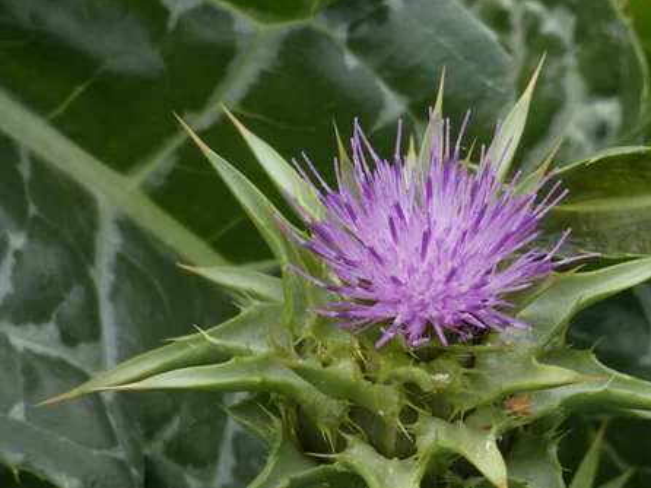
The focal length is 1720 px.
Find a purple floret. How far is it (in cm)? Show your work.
Position in the image: (426, 241)
Opposite edges: (289, 233), (584, 256)
Apparent size = √((584 - 289)² + (256 - 233)²) = 296 px
Physical size ≈ 4.0 cm
Depth = focal length × physical size / apparent size = 1720 × 4.0 / 296 = 23.2 cm
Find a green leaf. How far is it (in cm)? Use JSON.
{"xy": [628, 393], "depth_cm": 22.6}
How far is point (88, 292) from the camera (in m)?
0.274
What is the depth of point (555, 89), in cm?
30.6
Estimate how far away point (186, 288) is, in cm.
29.0
